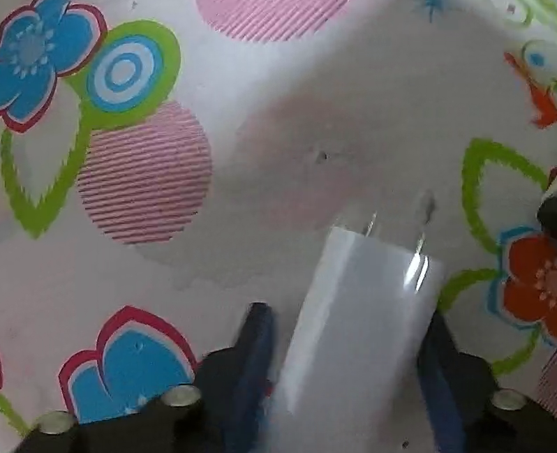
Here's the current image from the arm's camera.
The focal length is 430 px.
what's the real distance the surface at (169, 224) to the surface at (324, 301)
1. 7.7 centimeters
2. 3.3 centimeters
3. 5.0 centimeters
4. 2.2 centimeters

1

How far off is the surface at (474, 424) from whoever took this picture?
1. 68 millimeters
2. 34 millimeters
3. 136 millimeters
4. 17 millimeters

1

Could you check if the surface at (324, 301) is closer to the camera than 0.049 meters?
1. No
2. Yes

1

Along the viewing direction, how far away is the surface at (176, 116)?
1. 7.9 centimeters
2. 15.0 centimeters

2

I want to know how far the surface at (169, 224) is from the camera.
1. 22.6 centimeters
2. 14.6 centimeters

2

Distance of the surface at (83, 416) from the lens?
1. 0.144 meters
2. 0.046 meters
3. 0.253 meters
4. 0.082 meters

1

